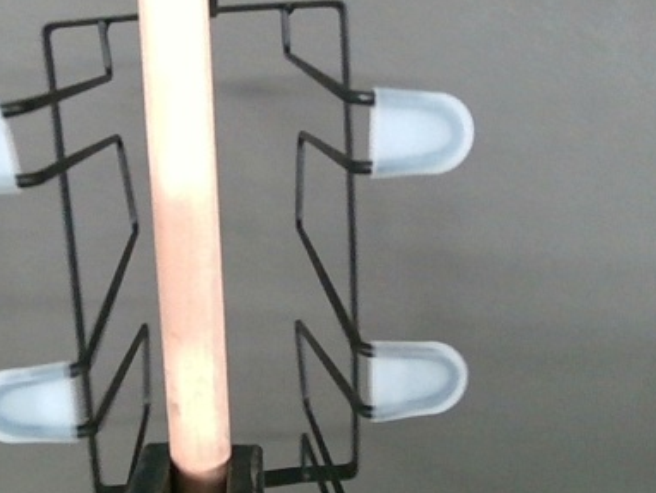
The estimated depth of the surface at (40, 435) from the camera is 14.8cm.
The surface at (328, 38) has a depth from the camera of 42.2cm.
The estimated depth of the surface at (301, 160) from the camera is 43.4cm.
